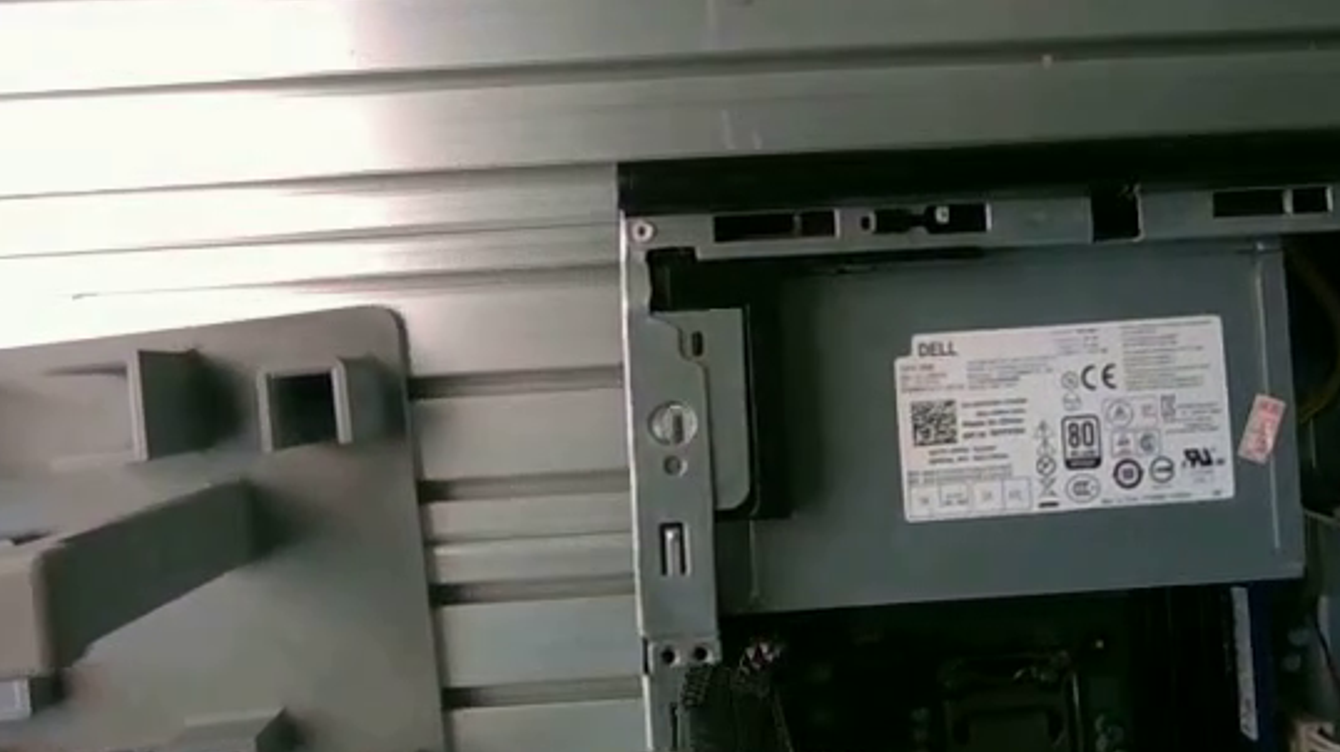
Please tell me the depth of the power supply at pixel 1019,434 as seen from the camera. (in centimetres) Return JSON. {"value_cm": 22.5}
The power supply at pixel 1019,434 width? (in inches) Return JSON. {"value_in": 3.1}
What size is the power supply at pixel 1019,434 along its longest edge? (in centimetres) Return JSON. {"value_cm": 11.8}
